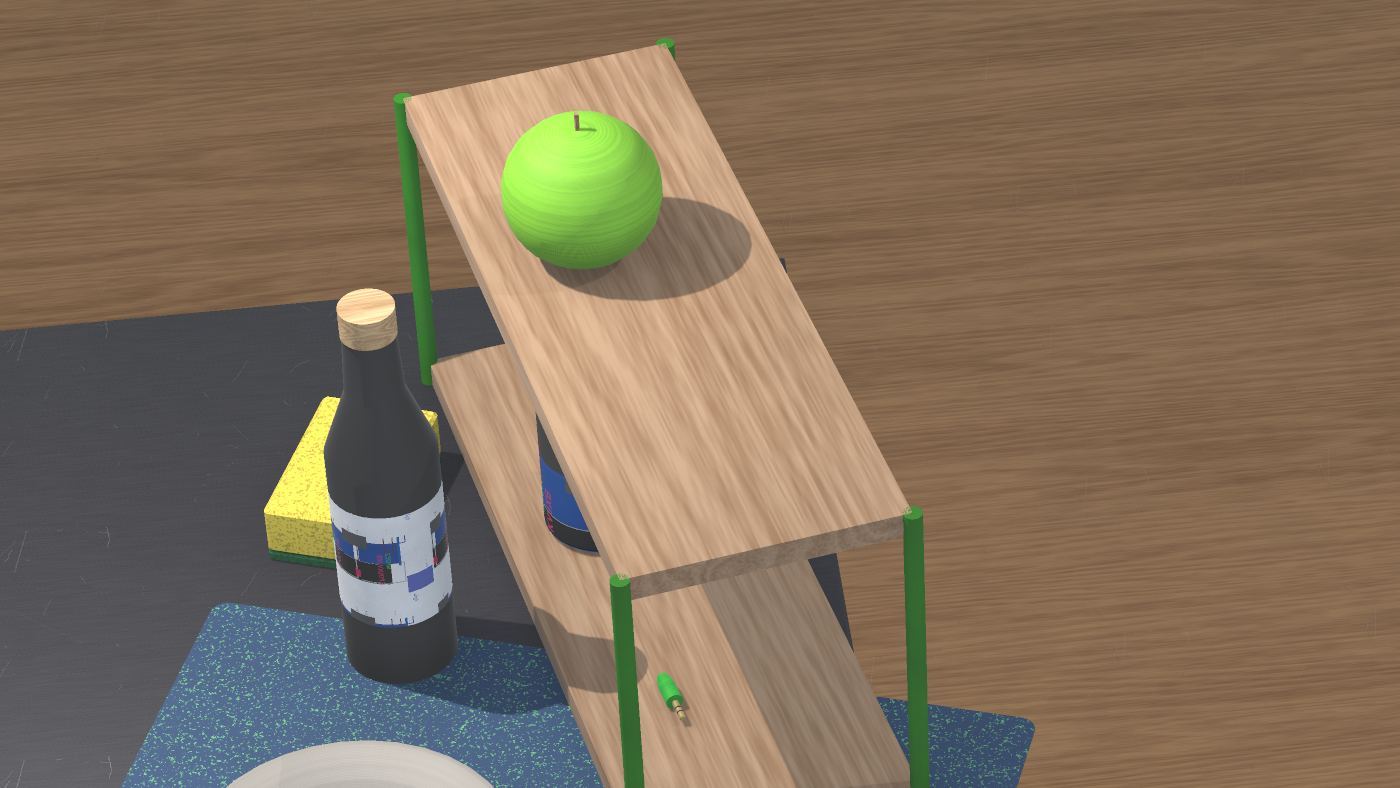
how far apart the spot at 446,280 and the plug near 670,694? 1.87 metres.
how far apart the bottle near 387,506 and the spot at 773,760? 0.24 metres.
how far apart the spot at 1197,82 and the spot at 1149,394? 0.45 metres.
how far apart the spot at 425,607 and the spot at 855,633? 1.46 metres.
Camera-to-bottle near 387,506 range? 2.73 metres.
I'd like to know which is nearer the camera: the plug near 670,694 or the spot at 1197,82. The plug near 670,694.
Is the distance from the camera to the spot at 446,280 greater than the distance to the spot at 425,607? Yep.
